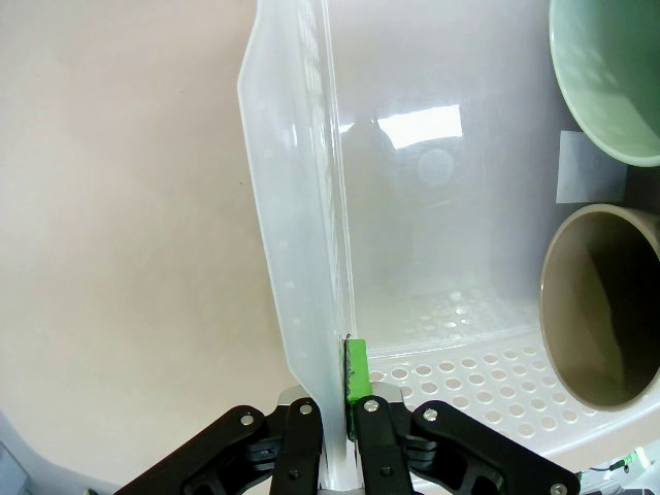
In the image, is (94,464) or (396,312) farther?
(94,464)

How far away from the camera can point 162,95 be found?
0.606ft

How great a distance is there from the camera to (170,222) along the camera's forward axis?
215 millimetres

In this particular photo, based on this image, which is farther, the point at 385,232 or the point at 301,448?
the point at 385,232

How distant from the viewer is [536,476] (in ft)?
0.234

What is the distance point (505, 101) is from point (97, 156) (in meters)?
0.251

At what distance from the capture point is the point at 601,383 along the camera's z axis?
15.7cm

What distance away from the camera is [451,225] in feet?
0.750

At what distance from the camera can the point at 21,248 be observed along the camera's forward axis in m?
0.217

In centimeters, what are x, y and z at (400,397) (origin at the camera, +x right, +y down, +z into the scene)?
(2.6, 4.6, 11.5)

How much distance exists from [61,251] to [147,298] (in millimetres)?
74

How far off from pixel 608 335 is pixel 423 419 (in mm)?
168

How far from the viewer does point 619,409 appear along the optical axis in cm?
13.2

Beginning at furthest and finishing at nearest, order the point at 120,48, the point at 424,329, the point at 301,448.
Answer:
1. the point at 424,329
2. the point at 120,48
3. the point at 301,448

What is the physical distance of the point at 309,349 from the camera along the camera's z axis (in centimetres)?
9.9

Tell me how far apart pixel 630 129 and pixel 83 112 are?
321 mm

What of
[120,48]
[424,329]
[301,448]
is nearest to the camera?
[301,448]

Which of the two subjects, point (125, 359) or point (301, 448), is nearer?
point (301, 448)

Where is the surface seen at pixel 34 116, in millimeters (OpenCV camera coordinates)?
(-189, -92, 182)

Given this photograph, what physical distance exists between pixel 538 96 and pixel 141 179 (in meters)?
0.250

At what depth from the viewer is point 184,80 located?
18.2cm

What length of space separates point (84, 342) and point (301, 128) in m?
0.266

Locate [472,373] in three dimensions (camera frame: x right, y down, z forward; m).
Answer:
(0.093, 0.073, 0.210)
